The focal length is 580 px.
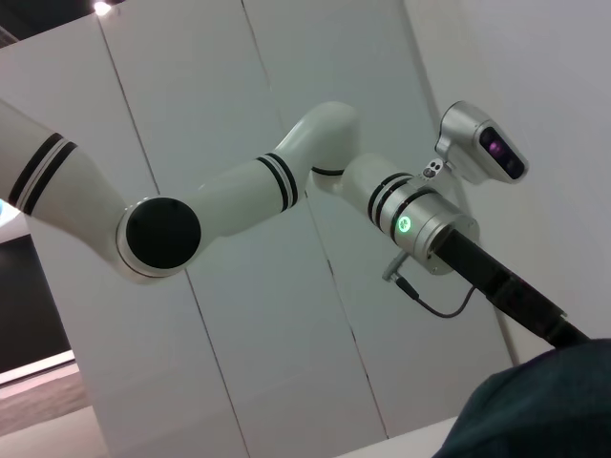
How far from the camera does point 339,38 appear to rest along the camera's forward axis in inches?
54.21

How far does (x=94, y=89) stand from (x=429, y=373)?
1.09 meters

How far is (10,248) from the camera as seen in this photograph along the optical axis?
461.8 cm

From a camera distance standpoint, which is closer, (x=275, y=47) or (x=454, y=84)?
(x=454, y=84)

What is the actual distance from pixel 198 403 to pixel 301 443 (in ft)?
0.92

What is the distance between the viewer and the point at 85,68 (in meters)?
1.47

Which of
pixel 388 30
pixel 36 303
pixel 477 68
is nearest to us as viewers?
pixel 477 68

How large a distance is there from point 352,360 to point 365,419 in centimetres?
15.0

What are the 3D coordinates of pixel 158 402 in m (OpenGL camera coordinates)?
(-0.394, -0.438, -1.490)

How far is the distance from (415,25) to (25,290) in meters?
4.30

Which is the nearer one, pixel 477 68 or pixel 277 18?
pixel 477 68

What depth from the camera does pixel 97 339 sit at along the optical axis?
4.920ft

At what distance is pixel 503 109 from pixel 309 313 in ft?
2.31

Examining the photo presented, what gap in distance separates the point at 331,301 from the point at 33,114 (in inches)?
35.39

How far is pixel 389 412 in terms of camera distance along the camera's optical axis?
1.43 metres

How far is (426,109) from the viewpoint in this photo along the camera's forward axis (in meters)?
1.36

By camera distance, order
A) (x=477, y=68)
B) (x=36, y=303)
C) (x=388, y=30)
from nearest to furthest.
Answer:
(x=477, y=68), (x=388, y=30), (x=36, y=303)

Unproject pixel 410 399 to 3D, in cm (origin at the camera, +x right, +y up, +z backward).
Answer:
(24.2, -41.1, -142.0)

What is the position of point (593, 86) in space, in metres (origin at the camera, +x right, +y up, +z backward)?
(0.338, 0.174, -0.702)

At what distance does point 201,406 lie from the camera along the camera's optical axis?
147.8 centimetres

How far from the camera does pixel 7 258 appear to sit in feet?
15.20

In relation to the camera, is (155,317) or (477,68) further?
(155,317)

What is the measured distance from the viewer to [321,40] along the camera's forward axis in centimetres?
138.4
